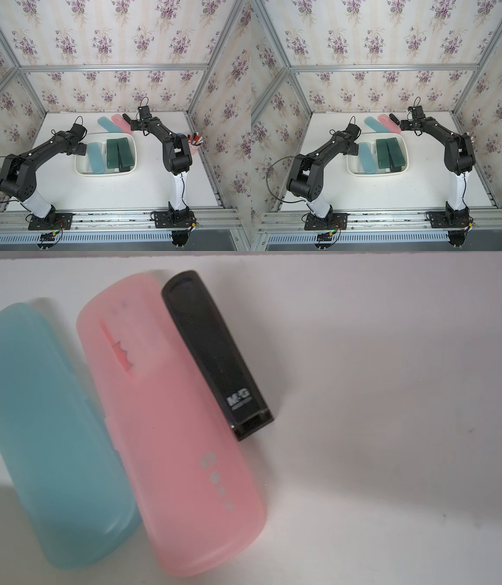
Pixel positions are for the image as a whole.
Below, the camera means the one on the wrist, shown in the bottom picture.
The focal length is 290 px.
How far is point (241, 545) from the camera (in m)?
0.177
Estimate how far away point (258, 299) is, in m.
0.227
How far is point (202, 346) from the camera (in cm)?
18.2
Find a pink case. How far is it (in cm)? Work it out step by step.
Position in the image: (170, 426)
Endpoints: (113, 284), (224, 561)
Apparent size = sqrt((224 - 113)^2 + (561 - 284)^2) = 298 px
Physical size: about 22.1 cm
Distance = focal length * physical size / apparent size = 290 * 22.1 / 298 = 21.5 cm
